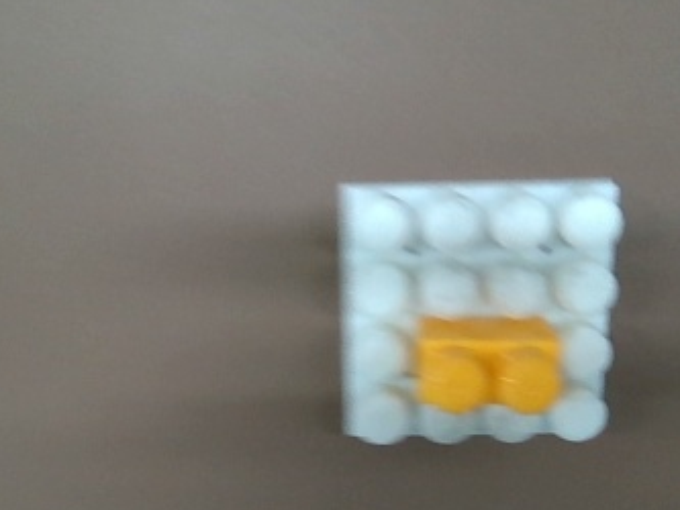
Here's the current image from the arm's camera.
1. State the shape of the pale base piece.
It is roughly square, with rounded studs on top.
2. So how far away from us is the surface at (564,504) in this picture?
42.1 centimeters
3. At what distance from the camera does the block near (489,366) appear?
35.5 centimeters
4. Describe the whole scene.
A pale, studded toy-brick piece sits on a plain brownish-grey surface, towards the right of the view. A small yellow-orange brick with two visible studs is attached on top of it. The image is somewhat blurry, and the rest of the surface is empty.
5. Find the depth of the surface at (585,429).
36.9 centimeters
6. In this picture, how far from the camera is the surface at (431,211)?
38.1 centimeters
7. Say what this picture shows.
It shows a small yellow-orange toy brick on top of a pale, studded base on a plain brownish-grey surface.
